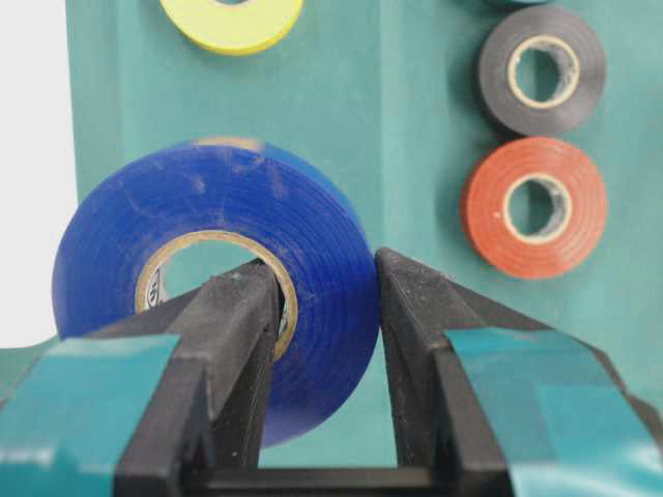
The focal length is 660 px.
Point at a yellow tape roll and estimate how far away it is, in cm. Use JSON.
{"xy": [242, 28], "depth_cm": 33.3}
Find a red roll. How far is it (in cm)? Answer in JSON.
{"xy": [551, 163], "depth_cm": 34.4}
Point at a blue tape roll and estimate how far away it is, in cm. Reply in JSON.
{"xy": [247, 188], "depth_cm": 14.1}
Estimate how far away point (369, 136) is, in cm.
35.7
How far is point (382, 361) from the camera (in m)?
0.37
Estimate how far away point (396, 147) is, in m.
0.36
